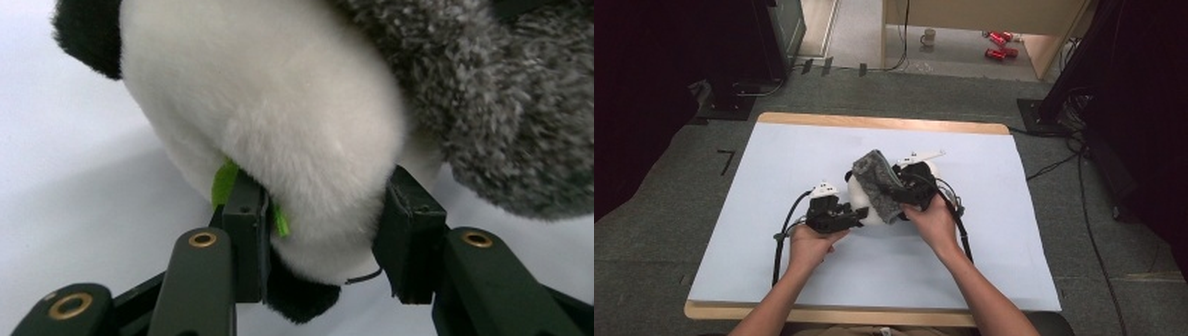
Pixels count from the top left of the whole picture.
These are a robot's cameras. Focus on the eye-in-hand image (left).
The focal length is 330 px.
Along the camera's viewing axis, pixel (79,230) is 13.4 cm out.
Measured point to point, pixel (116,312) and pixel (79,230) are 9.5 cm apart.
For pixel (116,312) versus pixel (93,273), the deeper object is pixel (93,273).
